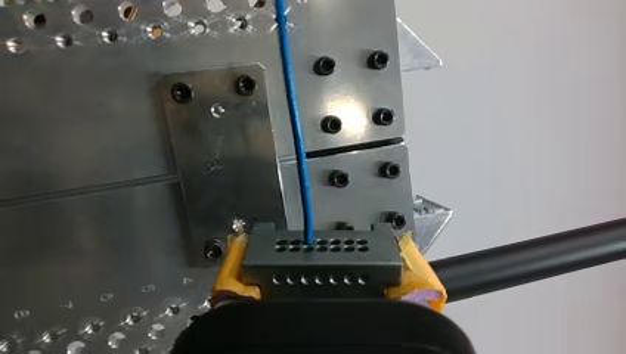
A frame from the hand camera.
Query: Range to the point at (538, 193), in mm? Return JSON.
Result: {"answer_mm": 318}
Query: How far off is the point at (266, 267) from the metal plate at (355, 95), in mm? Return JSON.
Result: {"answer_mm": 147}
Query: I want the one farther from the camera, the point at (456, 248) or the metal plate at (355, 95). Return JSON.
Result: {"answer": "point at (456, 248)"}
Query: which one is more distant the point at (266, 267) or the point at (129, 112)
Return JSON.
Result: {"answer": "point at (129, 112)"}
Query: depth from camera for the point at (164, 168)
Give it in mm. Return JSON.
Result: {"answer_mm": 221}
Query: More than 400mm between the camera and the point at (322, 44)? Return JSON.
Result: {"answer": false}
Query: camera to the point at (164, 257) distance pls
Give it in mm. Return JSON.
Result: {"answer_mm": 229}
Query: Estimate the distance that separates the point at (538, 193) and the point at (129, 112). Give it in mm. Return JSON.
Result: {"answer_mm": 272}
